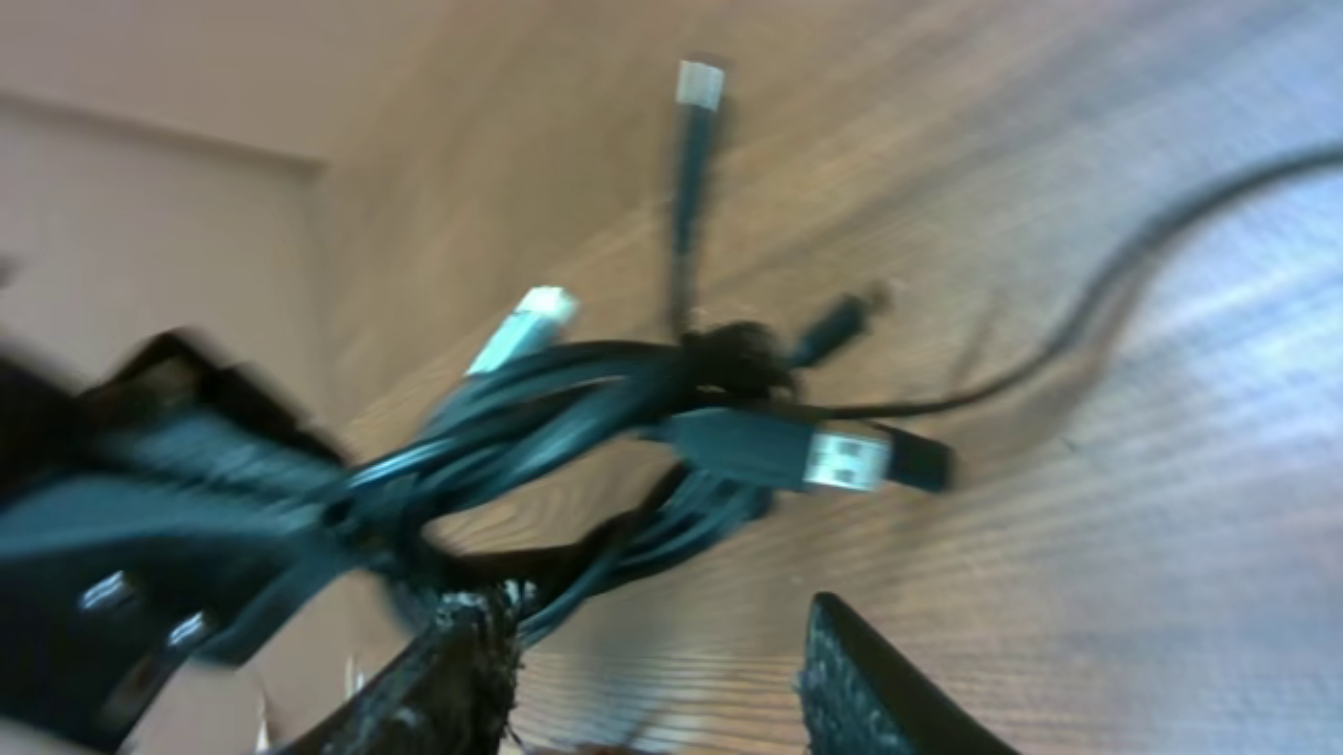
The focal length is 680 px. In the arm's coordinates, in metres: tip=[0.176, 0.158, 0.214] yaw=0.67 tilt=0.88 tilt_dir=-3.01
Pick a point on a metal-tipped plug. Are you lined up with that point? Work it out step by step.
Metal-tipped plug: pixel (871, 460)
Going straight down, the gripper lands at: (1109, 459)
Offset right in the picture ≈ 0.001 m
Offset up in the picture ≈ 0.018 m
Picture right, in the arm's axes = (cos(yaw), sin(yaw)) = (cos(0.67), sin(0.67)) = (0.784, 0.621)
Picture up, in the arm's axes = (-sin(yaw), cos(yaw)) = (-0.621, 0.784)
Move = offset right * picture right + offset up * picture up = 0.001 * (0.784, 0.621) + 0.018 * (-0.621, 0.784) = (-0.010, 0.015) m
Target = tip + move = (0.176, 0.158) + (-0.010, 0.015) = (0.166, 0.173) m
Length of the move = sqrt((-0.010)^2 + 0.015^2) = 0.018 m
Lined up (within 0.02 m)? 0.018 < 0.02, so yes
